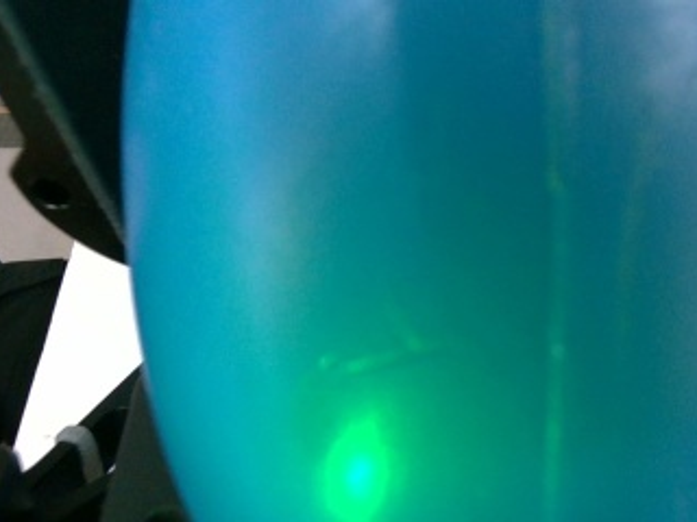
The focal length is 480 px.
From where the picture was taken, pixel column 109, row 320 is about 0.28m away.
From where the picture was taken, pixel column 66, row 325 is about 0.28m away.
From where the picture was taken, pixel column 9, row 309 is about 0.39m away.
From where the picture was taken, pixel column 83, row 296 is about 0.29m away.
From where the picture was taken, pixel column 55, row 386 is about 0.26m away.
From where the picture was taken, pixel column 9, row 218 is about 1.21m away.
